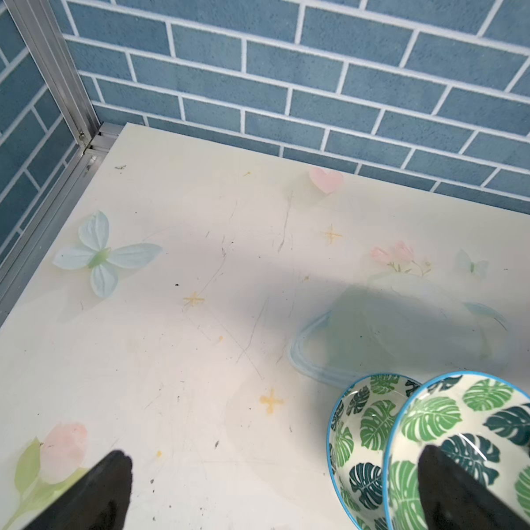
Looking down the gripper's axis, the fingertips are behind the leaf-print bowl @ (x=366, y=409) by 10.4 centimeters.
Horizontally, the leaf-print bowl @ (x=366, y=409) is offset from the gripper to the right.
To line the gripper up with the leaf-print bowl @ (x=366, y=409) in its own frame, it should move 7.3 centimeters to the right and 10.5 centimeters down.
